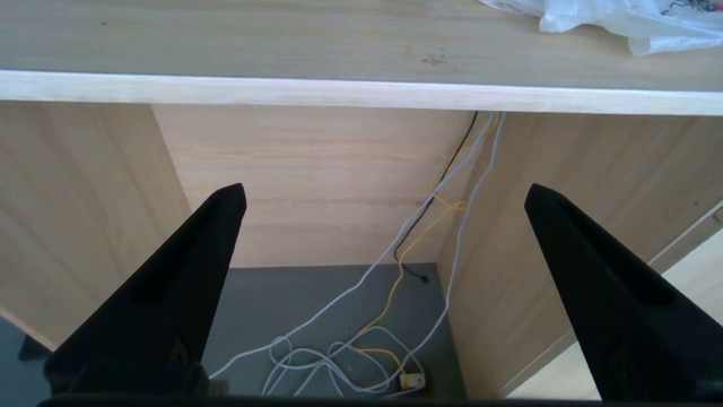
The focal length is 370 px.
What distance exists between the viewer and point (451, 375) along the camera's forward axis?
102.8 centimetres

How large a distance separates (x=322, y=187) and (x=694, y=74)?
764mm

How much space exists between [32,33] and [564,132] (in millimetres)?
656

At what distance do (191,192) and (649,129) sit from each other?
918 millimetres

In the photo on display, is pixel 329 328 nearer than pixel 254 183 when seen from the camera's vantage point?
No

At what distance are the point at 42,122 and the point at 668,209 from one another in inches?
30.63

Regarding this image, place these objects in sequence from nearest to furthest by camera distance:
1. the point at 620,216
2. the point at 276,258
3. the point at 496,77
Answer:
the point at 496,77, the point at 620,216, the point at 276,258

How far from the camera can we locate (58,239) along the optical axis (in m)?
0.50

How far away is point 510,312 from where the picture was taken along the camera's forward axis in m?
0.78

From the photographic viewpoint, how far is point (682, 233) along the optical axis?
418 millimetres

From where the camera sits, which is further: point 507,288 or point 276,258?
point 276,258

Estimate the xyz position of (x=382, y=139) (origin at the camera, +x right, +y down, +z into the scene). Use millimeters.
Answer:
(51, -171, 855)

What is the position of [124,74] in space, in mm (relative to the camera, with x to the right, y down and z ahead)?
(-136, -81, 211)

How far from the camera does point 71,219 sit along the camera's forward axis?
20.64 inches

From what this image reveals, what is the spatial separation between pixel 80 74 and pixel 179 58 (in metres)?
0.05

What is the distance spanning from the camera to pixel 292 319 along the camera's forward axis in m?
1.09

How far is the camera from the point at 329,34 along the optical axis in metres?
0.25

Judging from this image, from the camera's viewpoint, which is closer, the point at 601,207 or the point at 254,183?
the point at 601,207

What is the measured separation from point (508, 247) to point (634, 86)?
0.56m

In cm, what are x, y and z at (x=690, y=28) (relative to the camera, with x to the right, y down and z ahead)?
(23.5, -13.2, 26.1)

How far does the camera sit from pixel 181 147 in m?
0.82

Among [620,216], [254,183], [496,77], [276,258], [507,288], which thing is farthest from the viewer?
[276,258]

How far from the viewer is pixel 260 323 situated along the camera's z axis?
1078 millimetres
